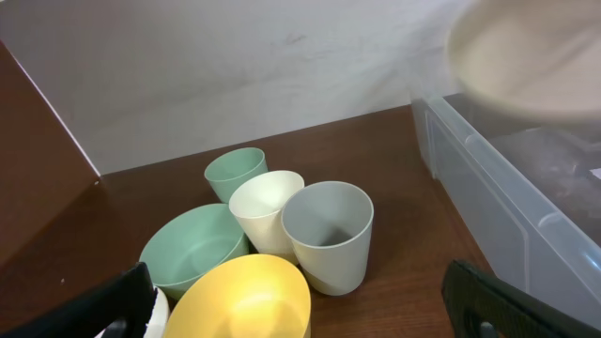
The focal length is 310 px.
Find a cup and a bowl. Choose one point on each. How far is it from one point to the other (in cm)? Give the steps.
Cup: pixel (329, 210), depth ≈ 28.9 cm
Bowl: pixel (247, 300), depth ≈ 29.1 cm
Offset across the image ≈ 11.6 cm
Depth offset = 29.1 - 28.9 = 0.2 cm
Distance = √(offset across the image² + depth offset²) = √(11.6² + 0.2²) = 11.6 cm
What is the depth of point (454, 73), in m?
0.42
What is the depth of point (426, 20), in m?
0.52
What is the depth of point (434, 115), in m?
0.30
